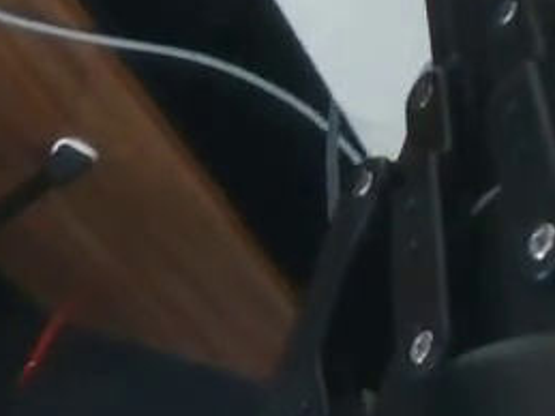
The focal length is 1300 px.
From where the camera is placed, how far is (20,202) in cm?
93.5

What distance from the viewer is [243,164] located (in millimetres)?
886

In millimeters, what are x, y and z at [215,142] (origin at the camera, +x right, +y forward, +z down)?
(-42, 877, -44)

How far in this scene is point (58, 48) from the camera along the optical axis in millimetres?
814

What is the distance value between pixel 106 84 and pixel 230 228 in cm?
16.5

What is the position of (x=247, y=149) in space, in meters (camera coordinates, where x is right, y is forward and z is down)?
(-0.020, 0.864, -0.039)

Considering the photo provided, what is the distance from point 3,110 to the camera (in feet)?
3.089

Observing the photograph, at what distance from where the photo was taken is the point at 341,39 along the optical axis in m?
0.592

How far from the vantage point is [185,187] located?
91.5cm

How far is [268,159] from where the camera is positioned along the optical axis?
86.6cm

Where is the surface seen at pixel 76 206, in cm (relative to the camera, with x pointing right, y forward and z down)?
(-16.1, 105.0, -0.1)

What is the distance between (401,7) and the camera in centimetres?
54.7

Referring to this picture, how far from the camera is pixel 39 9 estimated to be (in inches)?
30.62
